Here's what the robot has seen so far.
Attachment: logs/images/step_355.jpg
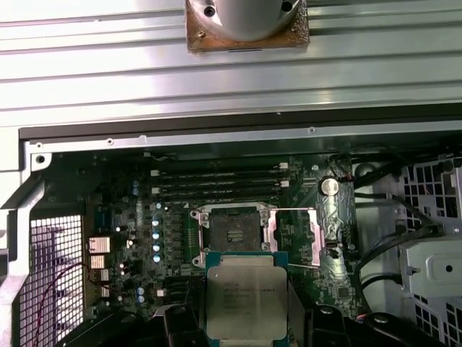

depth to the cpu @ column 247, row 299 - 6.1 inches
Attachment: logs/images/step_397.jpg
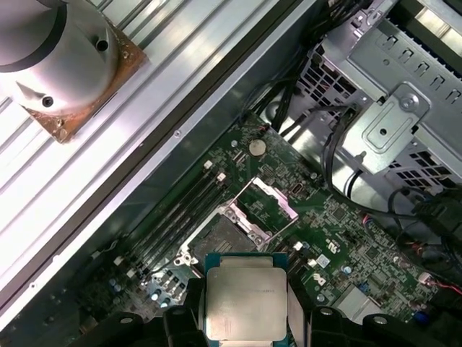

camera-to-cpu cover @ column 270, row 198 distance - 13.2 inches
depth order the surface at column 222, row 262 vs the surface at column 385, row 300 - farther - the surface at column 385, row 300
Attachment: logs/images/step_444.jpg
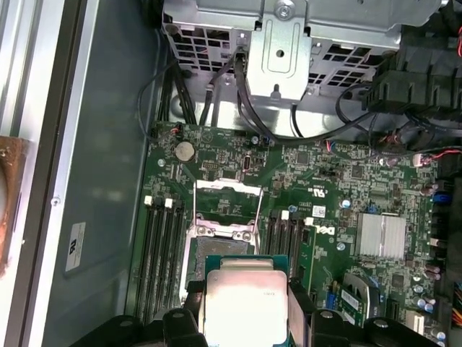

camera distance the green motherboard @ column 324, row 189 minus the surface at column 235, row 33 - 2.4 inches
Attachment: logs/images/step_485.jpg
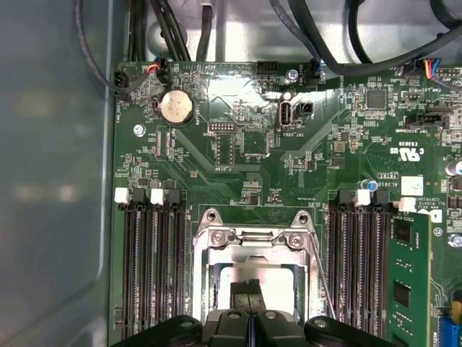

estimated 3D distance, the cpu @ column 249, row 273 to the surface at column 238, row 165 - 2.5 inches
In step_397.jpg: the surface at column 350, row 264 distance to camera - 13.0 inches
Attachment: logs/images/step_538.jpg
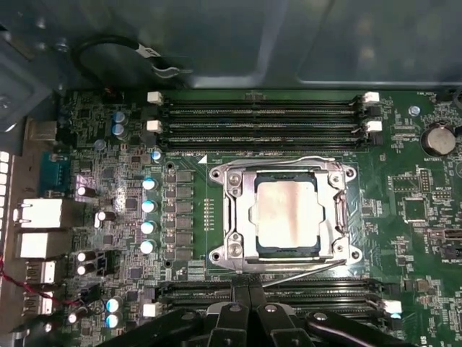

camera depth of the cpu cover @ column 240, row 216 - 7.5 inches
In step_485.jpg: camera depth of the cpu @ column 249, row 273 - 6.6 inches
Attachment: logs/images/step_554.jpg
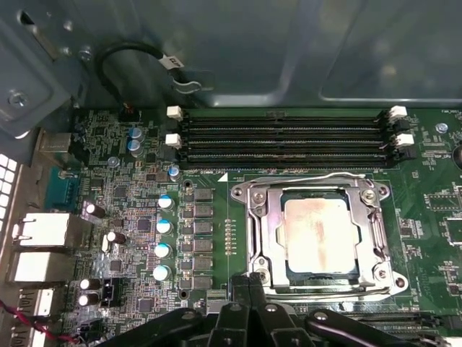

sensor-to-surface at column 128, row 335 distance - 3.4 inches
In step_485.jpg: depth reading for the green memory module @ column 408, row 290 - 5.9 inches
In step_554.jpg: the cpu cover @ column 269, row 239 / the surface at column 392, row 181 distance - 3.7 inches
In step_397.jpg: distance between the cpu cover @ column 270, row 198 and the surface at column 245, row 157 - 2.3 inches
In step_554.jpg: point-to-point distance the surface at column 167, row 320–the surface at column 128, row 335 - 0.5 inches
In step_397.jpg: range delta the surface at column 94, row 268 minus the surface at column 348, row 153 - 2.6 inches
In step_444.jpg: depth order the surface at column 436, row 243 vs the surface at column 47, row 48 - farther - the surface at column 47, row 48
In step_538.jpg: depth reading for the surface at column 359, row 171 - 8.0 inches
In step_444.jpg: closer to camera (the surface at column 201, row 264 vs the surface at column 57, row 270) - the surface at column 57, row 270
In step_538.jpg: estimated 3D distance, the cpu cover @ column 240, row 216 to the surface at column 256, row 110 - 3.0 inches
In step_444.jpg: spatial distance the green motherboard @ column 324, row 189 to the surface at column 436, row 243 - 4.9 inches
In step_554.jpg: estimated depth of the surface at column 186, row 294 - 6.4 inches
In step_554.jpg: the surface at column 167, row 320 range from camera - 3.7 inches
